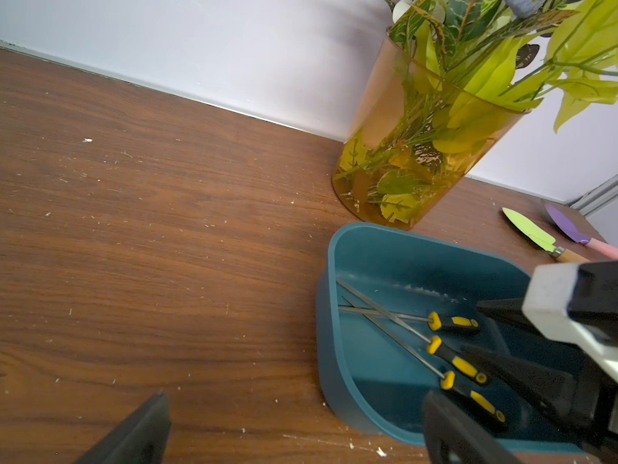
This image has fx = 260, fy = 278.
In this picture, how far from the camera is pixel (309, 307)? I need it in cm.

approximately 25.0 centimeters

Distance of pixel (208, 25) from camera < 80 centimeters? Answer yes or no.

yes

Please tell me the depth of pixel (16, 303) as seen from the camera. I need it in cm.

approximately 17.3 centimeters

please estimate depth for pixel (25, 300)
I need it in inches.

approximately 6.9 inches

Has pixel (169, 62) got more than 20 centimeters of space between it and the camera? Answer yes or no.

yes

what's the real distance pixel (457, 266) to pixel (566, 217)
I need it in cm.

approximately 54.0 centimeters

